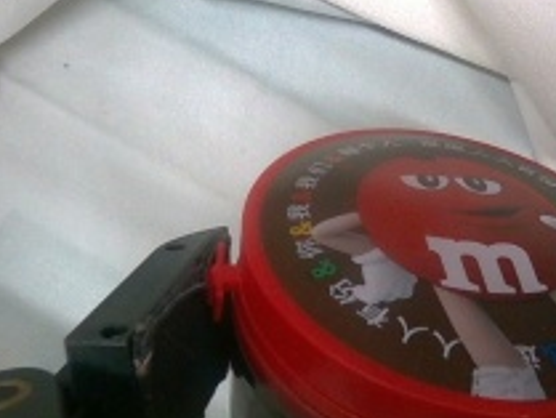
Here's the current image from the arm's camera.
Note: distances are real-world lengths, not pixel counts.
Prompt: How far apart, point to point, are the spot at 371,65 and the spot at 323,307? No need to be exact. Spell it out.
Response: five inches

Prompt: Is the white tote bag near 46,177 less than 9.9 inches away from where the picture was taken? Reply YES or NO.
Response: YES

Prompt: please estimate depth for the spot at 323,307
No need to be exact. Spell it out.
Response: three inches

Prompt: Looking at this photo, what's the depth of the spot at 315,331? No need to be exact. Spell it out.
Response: three inches

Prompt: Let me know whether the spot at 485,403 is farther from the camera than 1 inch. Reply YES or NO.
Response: YES

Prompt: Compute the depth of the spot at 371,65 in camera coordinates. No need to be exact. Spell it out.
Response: seven inches

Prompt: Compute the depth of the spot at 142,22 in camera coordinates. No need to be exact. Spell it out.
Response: seven inches

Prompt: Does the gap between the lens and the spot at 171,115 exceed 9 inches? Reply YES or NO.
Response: NO

